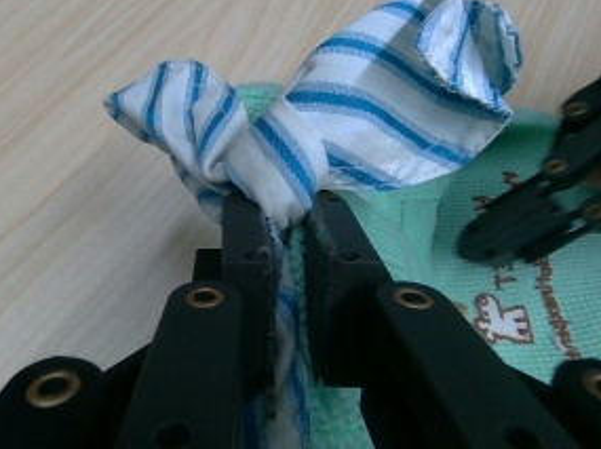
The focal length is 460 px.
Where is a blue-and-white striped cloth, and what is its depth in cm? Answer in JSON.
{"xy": [342, 123], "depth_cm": 10.6}
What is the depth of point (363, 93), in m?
0.105
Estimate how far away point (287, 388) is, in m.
0.085
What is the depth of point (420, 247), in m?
0.200
